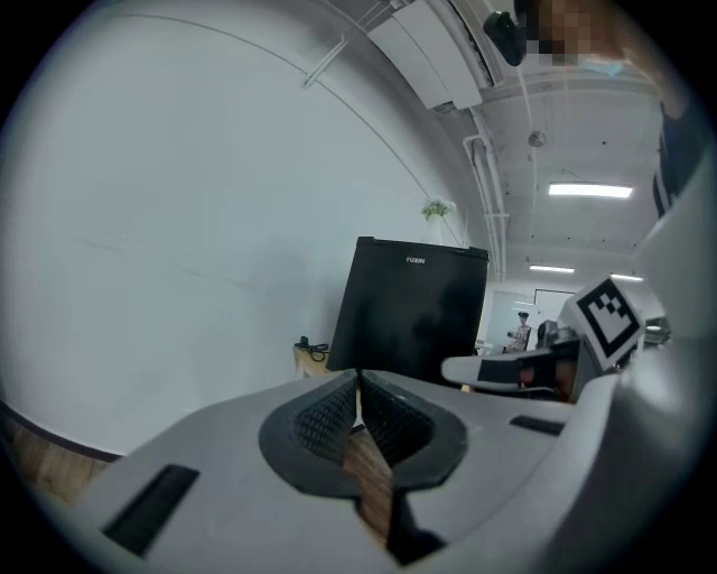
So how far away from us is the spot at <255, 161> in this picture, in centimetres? about 52.2 cm
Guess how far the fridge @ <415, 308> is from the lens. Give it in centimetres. about 45.8 cm
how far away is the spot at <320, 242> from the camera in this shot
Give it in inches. about 30.5 in
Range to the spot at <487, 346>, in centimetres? about 292.0 cm
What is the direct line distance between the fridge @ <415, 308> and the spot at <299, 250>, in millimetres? about 530 mm
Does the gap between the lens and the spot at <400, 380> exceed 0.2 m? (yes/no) no
